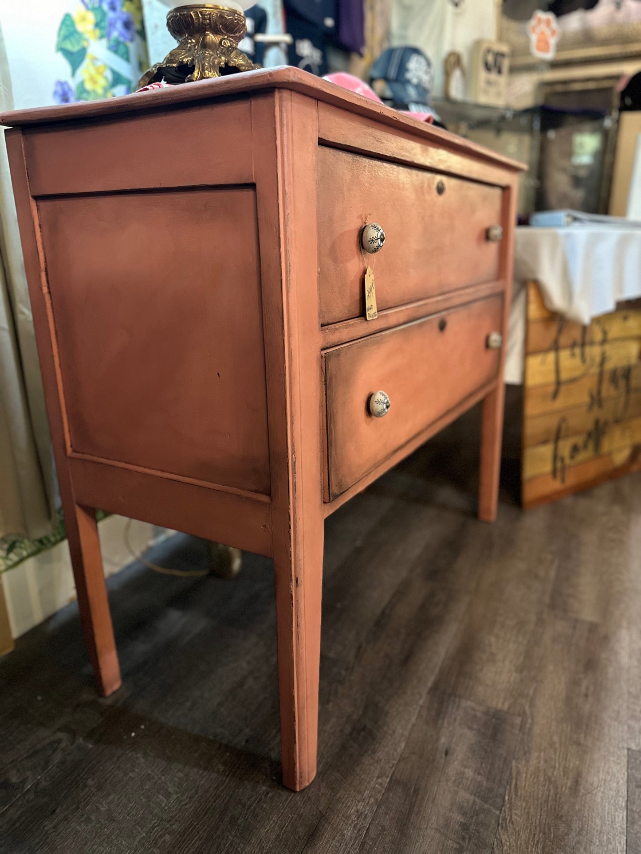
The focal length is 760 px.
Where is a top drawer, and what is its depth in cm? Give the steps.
Location: (408, 226)
Endpoints: (318, 232), (499, 243)
Apparent span = √((499 - 318)² + (243 - 232)²) = 181 px
True span ≈ 27.9 cm
Depth = focal length · true span / apparent span = 760 · 27.9 / 181 = 117.1 cm
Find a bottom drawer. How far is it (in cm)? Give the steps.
Location: (407, 381)
Endpoints: (328, 447), (501, 302)
Apparent span = √((501 - 328)² + (447 - 302)²) = 226 px
True span ≈ 36.3 cm
Depth = focal length · true span / apparent span = 760 · 36.3 / 226 = 122.1 cm
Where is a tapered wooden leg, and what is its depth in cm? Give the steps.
Location: (300, 648)
Endpoints: (297, 789), (305, 517)
Apparent span = √((305 - 297)² + (789 - 517)²) = 272 px
True span ≈ 37.7 cm
Depth = focal length · true span / apparent span = 760 · 37.7 / 272 = 105.3 cm
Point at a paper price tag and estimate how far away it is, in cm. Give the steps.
Location: (370, 295)
Endpoints: (368, 267), (371, 319)
Apparent span = √((371 - 368)² + (319 - 267)²) = 52 px
True span ≈ 7.4 cm
Depth = focal length · true span / apparent span = 760 · 7.4 / 52 = 108.2 cm
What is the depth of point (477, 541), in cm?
182.4
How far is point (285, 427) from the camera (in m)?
0.947
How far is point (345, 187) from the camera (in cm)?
99.7
